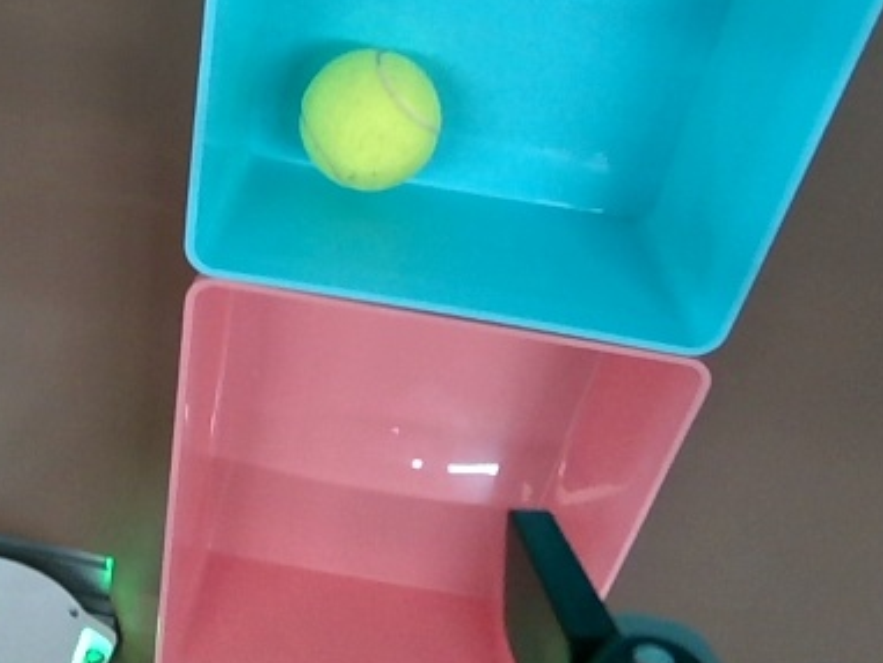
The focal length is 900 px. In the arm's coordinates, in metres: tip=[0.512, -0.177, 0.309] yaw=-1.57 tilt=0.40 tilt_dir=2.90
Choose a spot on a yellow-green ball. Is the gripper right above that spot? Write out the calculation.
Yellow-green ball: pixel (371, 117)
Spot straight below the gripper: (342, 19)
Error right in the image ≈ 0.016 m
Error up in the image ≈ -0.025 m
Image right, in the arm's axes = (cos(yaw), sin(yaw)) = (cos(-1.57), sin(-1.57)) = (0.001, -1.000)
Image up, in the arm's axes = (-sin(yaw), cos(yaw)) = (1.000, 0.001)
Move = error right * image right + error up * image up = 0.016 * (0.001, -1.000) + (-0.025) * (1.000, 0.001) = (-0.025, -0.016) m
Goal = tip + move = (0.512, -0.177) + (-0.025, -0.016) = (0.487, -0.193) m
Length of the move = sqrt((-0.025)^2 + (-0.016)^2) = 0.030 m
Lined up (within 0.02 m)? 0.030 >= 0.02, so no
